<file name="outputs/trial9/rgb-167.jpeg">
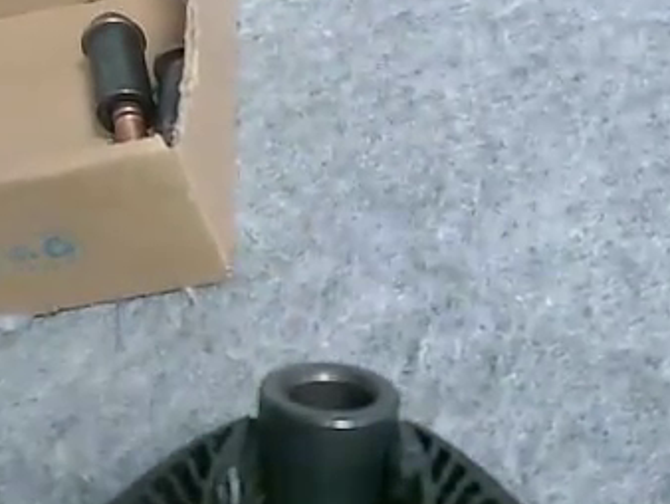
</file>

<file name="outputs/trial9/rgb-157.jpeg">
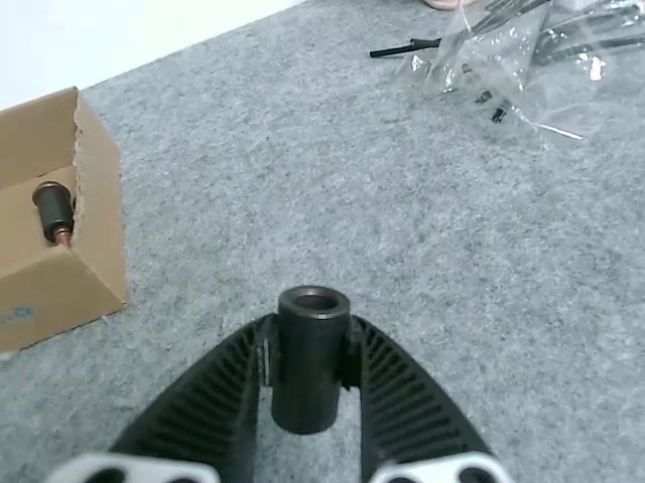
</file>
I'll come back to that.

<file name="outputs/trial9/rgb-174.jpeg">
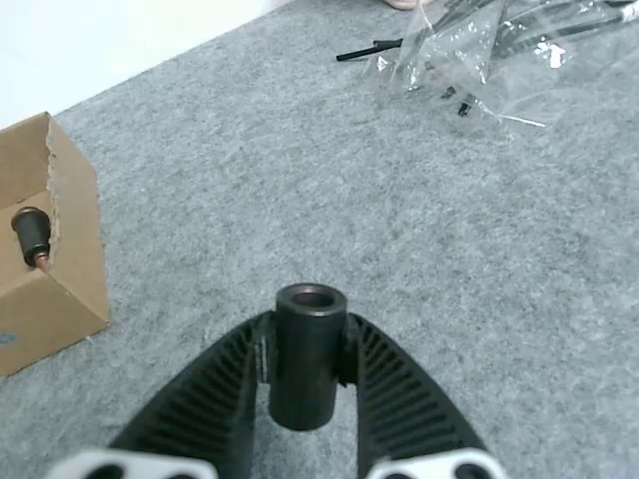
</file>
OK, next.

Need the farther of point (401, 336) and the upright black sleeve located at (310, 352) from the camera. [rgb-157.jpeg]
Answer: point (401, 336)
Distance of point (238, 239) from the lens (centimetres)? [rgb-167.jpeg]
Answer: 25.1
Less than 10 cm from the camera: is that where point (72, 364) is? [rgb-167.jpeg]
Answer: No
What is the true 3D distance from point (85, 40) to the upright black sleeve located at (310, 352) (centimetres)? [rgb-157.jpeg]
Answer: 37.9
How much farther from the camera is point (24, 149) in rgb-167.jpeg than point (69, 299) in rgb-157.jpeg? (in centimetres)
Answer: 7.4
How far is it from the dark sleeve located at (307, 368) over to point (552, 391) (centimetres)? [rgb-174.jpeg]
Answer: 10.5
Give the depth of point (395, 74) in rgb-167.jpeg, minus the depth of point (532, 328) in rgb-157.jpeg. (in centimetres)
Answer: 8.9
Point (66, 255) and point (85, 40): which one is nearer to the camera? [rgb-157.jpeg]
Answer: point (66, 255)
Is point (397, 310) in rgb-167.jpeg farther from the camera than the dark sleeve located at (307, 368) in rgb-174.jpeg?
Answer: Yes
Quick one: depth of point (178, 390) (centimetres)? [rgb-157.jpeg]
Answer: 9.5
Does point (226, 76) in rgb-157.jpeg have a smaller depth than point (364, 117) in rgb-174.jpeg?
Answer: No
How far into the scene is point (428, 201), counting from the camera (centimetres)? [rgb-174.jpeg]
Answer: 24.5
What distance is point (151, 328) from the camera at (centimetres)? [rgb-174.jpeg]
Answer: 23.1
